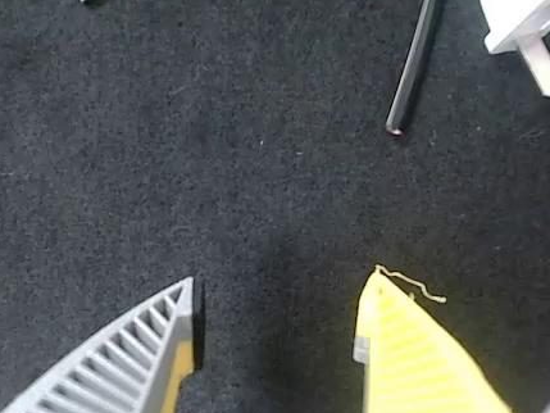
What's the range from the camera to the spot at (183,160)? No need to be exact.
Approximately 15 centimetres
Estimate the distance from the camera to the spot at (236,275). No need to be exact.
Approximately 14 centimetres
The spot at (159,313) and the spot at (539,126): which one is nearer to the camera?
The spot at (159,313)
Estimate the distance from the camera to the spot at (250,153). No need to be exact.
Approximately 14 centimetres
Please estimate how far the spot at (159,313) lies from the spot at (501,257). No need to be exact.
Approximately 8 centimetres
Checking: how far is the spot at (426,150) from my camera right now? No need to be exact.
Approximately 14 centimetres
